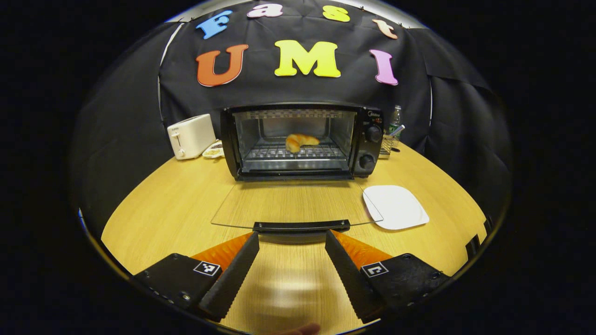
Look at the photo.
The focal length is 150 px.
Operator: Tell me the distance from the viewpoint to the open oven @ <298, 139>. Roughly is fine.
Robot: 0.37 meters
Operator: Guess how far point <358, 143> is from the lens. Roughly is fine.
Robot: 0.29 meters
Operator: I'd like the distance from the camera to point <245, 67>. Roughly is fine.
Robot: 0.54 meters
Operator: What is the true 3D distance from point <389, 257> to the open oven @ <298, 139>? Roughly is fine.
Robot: 0.35 meters
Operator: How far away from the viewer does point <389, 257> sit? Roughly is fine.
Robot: 0.08 meters
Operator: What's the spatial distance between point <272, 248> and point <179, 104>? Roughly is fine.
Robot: 0.91 meters
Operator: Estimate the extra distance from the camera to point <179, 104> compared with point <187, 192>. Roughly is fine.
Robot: 0.27 meters
